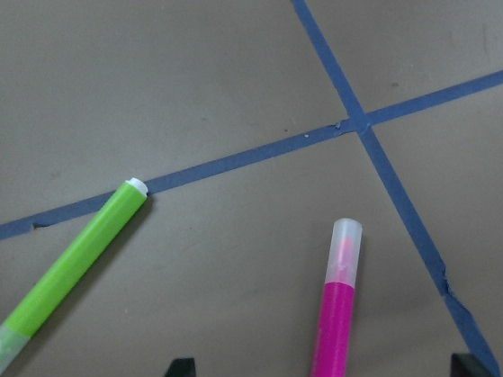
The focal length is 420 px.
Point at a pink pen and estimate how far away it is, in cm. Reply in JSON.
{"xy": [330, 353], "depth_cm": 19.8}
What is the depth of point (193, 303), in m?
0.22
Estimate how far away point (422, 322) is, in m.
0.21
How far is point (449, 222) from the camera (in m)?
0.23
